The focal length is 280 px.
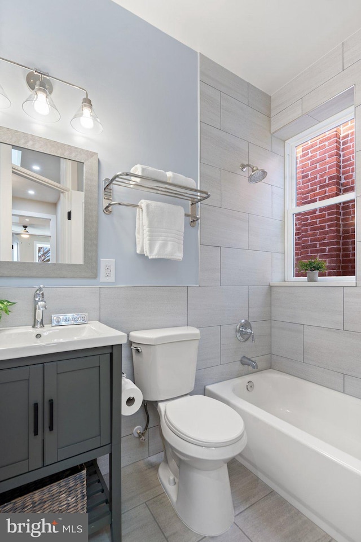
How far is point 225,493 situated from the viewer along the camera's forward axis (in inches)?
53.1

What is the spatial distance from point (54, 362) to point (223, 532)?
1112mm

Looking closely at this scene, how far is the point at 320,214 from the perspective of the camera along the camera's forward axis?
232 cm

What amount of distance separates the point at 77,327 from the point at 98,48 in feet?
5.24

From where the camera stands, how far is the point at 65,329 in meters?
1.40

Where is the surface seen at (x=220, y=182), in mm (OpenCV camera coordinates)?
(301, -668, 2125)

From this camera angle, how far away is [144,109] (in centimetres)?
180

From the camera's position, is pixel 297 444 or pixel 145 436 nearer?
pixel 297 444

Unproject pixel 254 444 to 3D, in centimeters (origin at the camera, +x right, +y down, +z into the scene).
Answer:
(41, 98, 158)

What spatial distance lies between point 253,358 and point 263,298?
19.8 inches

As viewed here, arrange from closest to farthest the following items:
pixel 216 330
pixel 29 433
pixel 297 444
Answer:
1. pixel 29 433
2. pixel 297 444
3. pixel 216 330

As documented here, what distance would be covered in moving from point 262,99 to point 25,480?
2943 mm

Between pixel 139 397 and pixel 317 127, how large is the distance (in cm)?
249

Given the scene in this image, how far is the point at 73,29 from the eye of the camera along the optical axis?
5.13ft

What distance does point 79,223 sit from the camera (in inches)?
61.1

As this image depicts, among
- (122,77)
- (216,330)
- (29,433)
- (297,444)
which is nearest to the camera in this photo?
(29,433)

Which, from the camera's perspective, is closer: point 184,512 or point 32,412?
point 32,412

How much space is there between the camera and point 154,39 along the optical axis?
1852 mm

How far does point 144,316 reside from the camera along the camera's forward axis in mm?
1750

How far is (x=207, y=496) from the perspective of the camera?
1.31 m

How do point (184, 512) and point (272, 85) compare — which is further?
point (272, 85)

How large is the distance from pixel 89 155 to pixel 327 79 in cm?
183

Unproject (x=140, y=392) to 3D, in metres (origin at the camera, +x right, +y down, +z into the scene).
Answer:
(-0.20, 0.59, 1.37)
